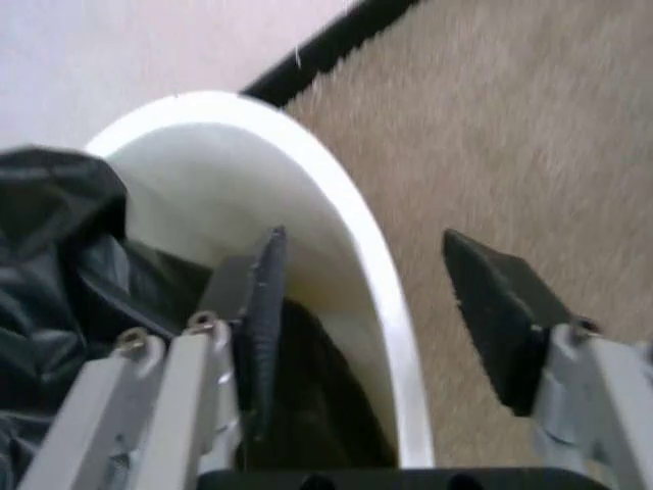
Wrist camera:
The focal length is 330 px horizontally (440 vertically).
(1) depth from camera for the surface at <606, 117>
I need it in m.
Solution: Roughly 0.369 metres
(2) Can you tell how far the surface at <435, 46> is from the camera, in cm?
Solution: Roughly 46.6 centimetres
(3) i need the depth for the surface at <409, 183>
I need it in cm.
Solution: Roughly 43.0 centimetres
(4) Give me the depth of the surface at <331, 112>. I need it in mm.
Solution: Roughly 490 millimetres
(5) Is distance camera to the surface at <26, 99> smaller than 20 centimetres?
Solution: No
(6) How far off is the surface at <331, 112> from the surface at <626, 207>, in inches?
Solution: Roughly 14.1 inches
